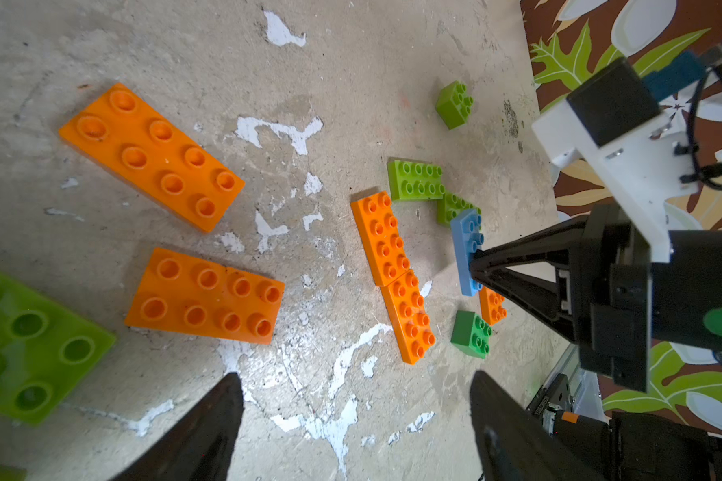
Does the small lime square lie left or right of the jaws? right
With a tolerance of 0.043 metres, is the gripper pointed at the blue brick? No.
Robot self-check: advance 0.2 metres in gripper direction; still short of the blue brick? No.
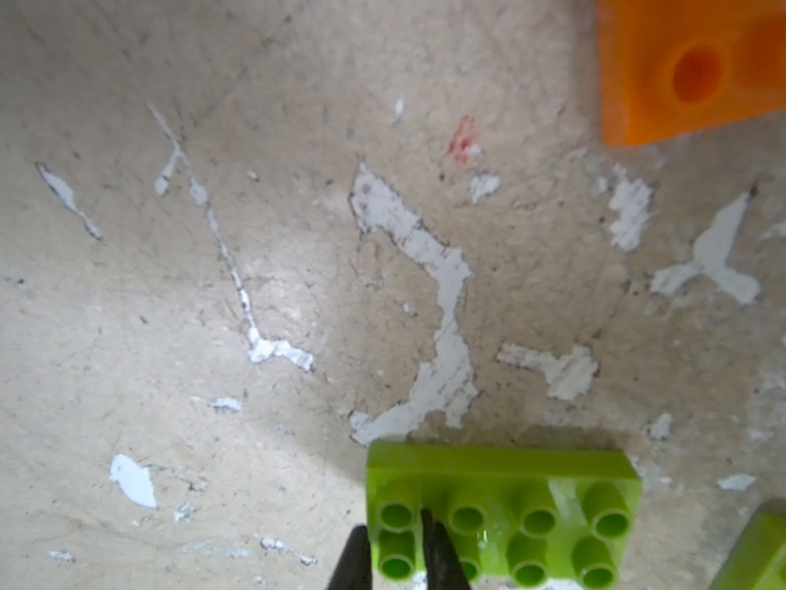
Does the lime green brick seen at (501, 514) lie left or right of the jaws? right
With a tolerance of 0.05 metres, is the gripper pointed at the loose orange brick seen at (722, 43)? No.
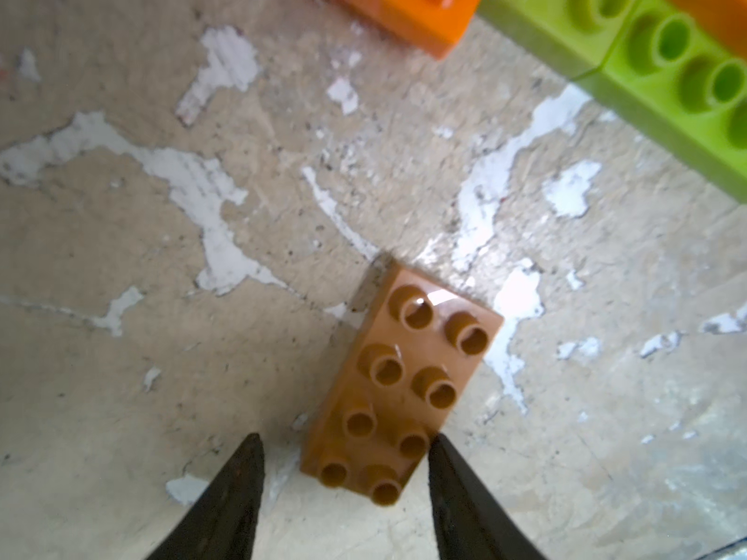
Does the brown brick lie left or right of the jaws? right
